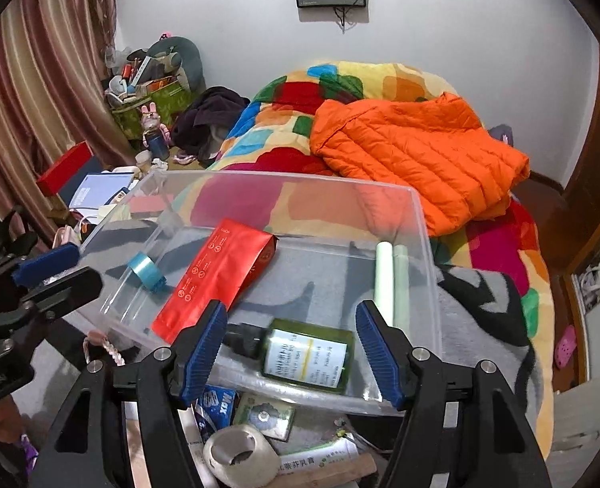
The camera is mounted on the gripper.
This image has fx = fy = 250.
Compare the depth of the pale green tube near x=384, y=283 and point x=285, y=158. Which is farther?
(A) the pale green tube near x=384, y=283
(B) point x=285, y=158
B
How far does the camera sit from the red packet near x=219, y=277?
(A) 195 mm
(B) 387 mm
A
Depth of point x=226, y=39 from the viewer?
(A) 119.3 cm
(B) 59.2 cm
A
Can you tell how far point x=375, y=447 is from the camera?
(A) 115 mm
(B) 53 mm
A
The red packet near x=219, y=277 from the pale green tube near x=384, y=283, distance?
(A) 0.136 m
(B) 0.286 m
A
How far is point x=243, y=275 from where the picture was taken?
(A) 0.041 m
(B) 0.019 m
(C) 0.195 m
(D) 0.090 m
C
